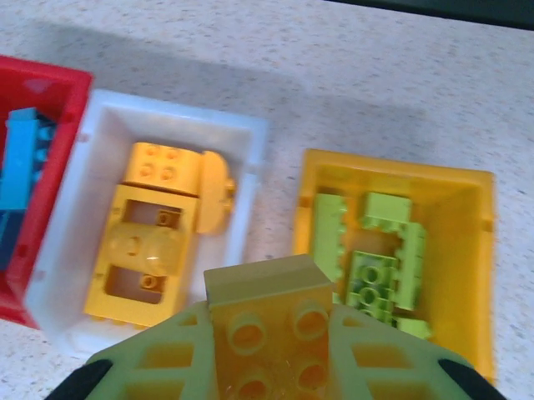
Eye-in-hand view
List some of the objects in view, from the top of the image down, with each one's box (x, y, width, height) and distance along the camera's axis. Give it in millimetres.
1. red plastic bin: [0, 56, 93, 272], 234 mm
2. white plastic bin: [25, 90, 243, 268], 225 mm
3. blue toy brick: [0, 108, 55, 103], 223 mm
4. yellow plastic bin: [294, 149, 201, 233], 226 mm
5. green toy brick: [361, 192, 50, 40], 242 mm
6. green toy brick: [312, 194, 34, 88], 238 mm
7. blue toy brick: [0, 211, 24, 60], 231 mm
8. green toy brick: [395, 222, 31, 88], 239 mm
9. green toy brick: [346, 252, 51, 72], 246 mm
10. green toy brick: [395, 318, 37, 21], 226 mm

